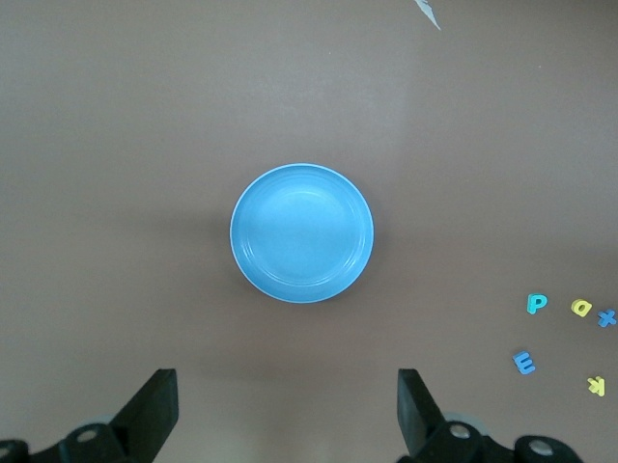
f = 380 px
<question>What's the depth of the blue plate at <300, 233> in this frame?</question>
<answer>Around 53.5 cm.</answer>
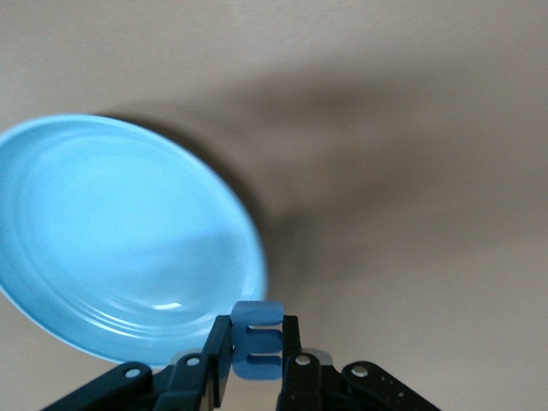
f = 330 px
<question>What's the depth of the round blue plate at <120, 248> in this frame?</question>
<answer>Around 23.6 cm.</answer>
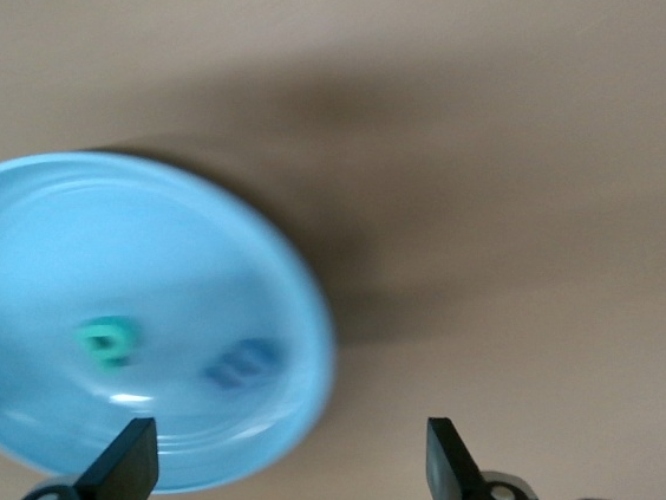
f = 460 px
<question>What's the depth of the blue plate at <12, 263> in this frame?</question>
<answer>Around 21.3 cm.</answer>
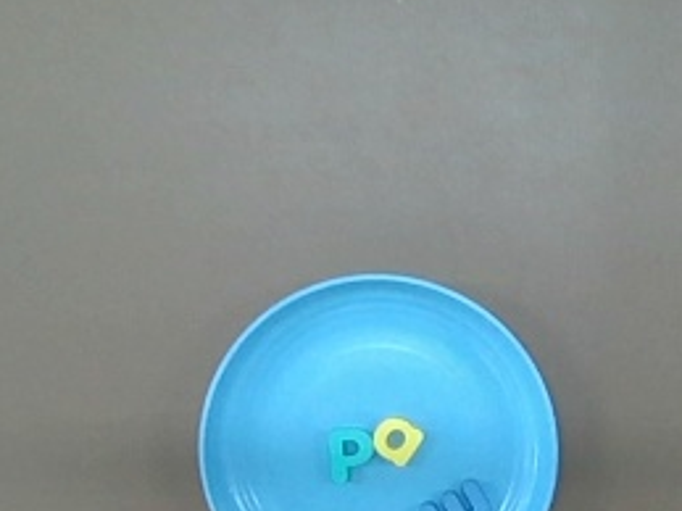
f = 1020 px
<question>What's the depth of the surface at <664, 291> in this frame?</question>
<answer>Around 56.3 cm.</answer>
